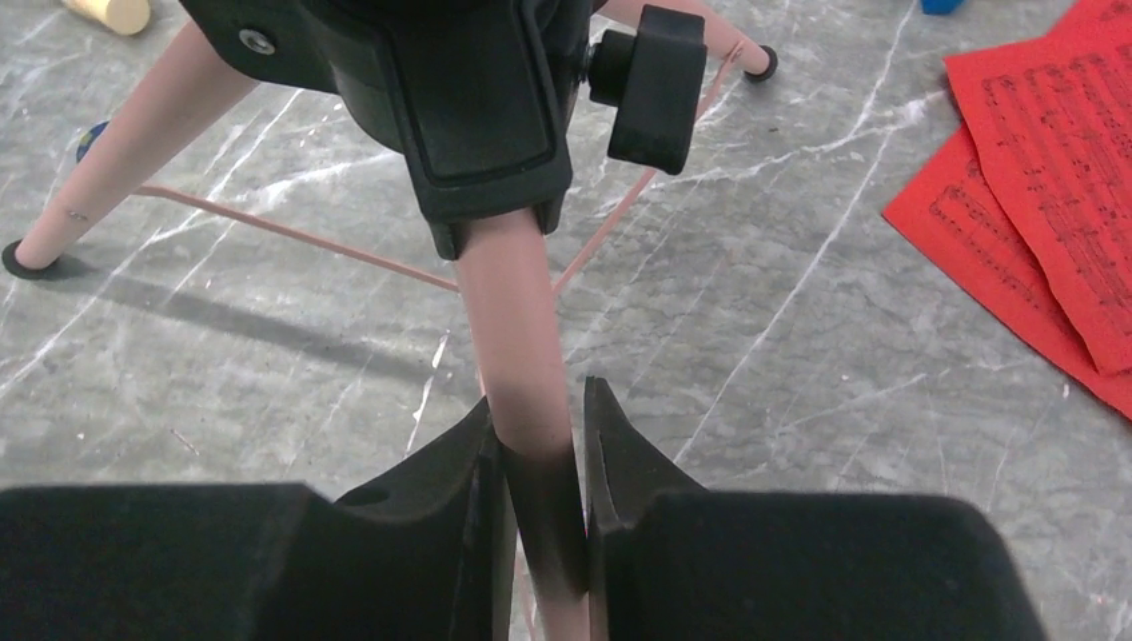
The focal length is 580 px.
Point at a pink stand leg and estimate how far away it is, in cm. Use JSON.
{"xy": [501, 267], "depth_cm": 9.5}
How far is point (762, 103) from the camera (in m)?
0.352
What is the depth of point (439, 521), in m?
0.057
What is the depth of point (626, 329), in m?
0.308
